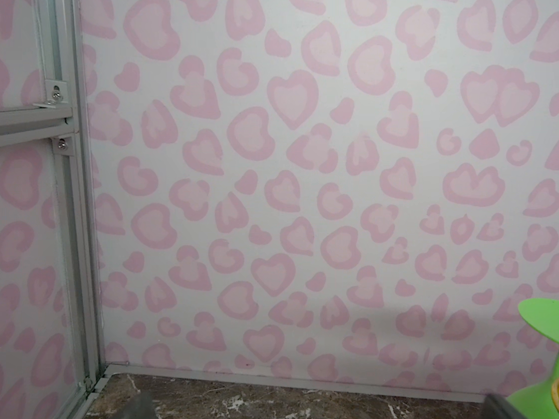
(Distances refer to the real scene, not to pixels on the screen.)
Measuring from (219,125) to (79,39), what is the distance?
0.198 m

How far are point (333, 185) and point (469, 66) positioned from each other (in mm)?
253

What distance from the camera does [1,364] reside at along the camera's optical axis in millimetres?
450

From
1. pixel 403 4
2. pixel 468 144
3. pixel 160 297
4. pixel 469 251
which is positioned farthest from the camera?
pixel 160 297

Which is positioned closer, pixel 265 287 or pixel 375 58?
pixel 375 58

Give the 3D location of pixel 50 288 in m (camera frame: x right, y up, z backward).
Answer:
(-0.328, -0.109, -0.524)

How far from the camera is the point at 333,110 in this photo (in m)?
0.493

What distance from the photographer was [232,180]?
527mm

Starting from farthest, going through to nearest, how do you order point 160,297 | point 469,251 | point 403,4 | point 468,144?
1. point 160,297
2. point 469,251
3. point 468,144
4. point 403,4

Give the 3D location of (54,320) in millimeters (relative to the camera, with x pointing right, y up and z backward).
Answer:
(-333, -156, -540)

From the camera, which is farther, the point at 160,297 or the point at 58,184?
the point at 160,297

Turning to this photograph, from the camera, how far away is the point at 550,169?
1.629ft

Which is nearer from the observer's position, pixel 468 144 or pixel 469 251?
pixel 468 144

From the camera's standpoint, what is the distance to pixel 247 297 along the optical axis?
58.4 centimetres

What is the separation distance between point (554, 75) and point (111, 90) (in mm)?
638

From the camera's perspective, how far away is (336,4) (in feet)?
1.494

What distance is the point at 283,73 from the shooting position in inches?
18.99

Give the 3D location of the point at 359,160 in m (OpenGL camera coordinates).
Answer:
(0.124, 0.070, -0.510)

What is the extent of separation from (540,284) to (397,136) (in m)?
0.370

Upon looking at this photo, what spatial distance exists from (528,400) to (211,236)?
0.447 m

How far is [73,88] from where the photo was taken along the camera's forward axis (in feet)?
1.554

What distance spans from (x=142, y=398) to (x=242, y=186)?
1.458ft

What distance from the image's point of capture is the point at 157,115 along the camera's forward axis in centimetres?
50.5
